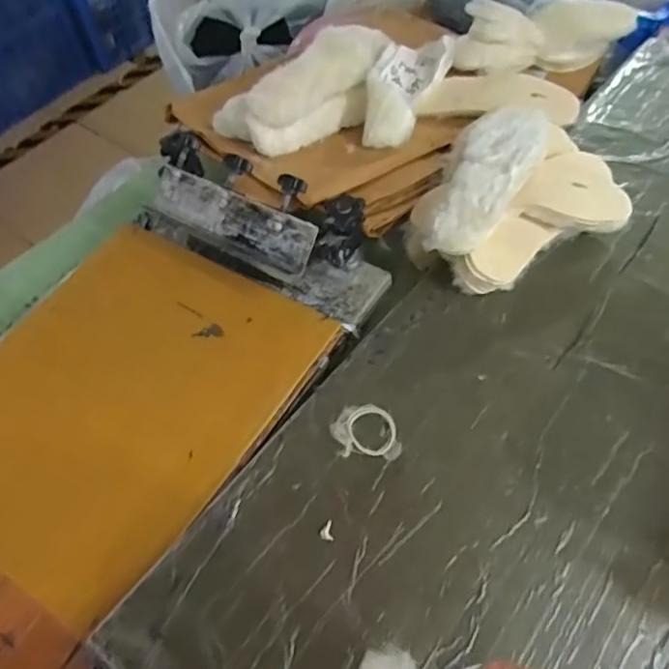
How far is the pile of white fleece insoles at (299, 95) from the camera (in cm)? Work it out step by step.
Opposite edges: (245, 141), (386, 35)
Actual size ≈ 25.0 cm
Size in pixels = √((386 − 245)² + (141 − 35)²) = 176 px
Focal length ≈ 570 px
Distance = focal length × actual size / size in pixels = 570 × 25.0 / 176 = 81.0 cm
